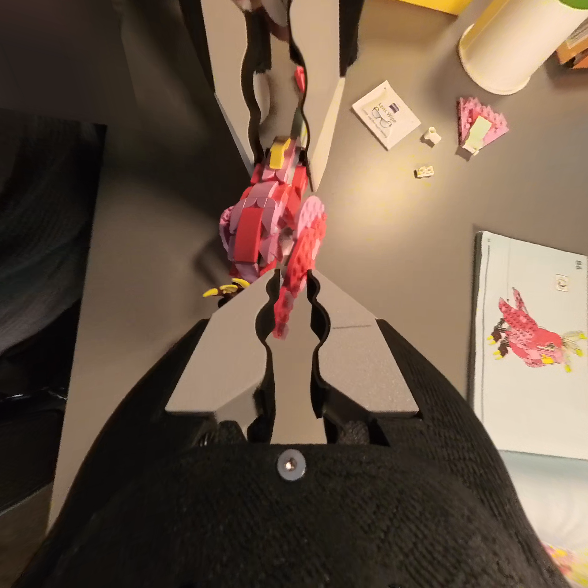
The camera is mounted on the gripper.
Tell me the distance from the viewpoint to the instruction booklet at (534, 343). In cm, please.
23.4 centimeters
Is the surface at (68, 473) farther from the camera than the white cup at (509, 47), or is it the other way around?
The white cup at (509, 47)
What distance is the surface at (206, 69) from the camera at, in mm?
147 millimeters
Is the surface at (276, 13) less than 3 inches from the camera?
No
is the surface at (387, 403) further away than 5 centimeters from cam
Yes
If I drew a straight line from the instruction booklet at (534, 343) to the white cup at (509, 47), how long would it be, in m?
0.283 meters
